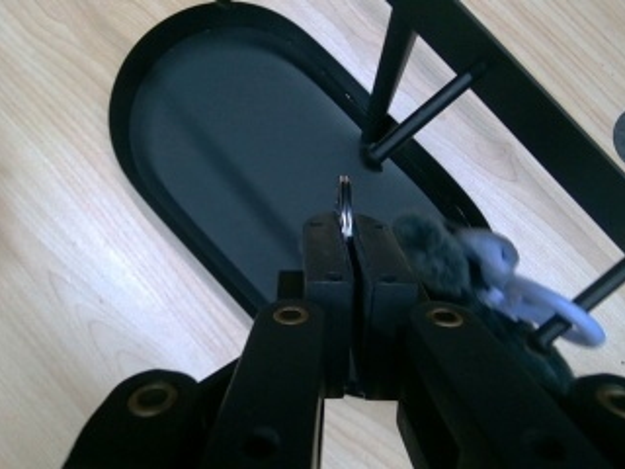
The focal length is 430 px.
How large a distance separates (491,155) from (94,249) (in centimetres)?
29.0

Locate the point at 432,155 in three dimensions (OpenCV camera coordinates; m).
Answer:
(0.085, -0.056, 0.303)

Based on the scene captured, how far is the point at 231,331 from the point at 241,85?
175 millimetres

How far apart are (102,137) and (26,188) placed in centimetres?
6.6

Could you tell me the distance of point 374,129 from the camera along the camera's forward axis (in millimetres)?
278

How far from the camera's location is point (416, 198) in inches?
11.68

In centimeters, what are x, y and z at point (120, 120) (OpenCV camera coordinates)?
(-13.6, -8.1, 29.6)

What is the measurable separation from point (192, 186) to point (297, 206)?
3.01 inches

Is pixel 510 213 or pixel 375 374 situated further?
pixel 510 213

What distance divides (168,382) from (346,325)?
34mm

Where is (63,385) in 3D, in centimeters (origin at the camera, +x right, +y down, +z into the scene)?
(-17.4, 10.6, 29.3)

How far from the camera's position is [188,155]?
0.993ft

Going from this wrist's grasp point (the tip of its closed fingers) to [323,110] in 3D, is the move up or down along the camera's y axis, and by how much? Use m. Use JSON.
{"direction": "up", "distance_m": 0.095}

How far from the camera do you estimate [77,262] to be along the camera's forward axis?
299 mm

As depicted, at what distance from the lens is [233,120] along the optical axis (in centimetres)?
30.3

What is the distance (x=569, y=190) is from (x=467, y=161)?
0.185m

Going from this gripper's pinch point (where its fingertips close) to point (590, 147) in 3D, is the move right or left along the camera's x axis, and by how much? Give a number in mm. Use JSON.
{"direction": "right", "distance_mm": 61}

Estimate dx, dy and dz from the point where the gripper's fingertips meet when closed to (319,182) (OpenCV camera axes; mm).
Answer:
(-3, -43, 187)

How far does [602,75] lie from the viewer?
0.306 m

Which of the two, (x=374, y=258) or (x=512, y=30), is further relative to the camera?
(x=512, y=30)

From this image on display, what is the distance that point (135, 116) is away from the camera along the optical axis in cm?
30.3

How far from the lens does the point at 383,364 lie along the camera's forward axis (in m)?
0.082

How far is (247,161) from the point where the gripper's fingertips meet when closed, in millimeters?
205

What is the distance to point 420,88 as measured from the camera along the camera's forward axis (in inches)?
12.09

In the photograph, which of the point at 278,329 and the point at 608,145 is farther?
the point at 608,145
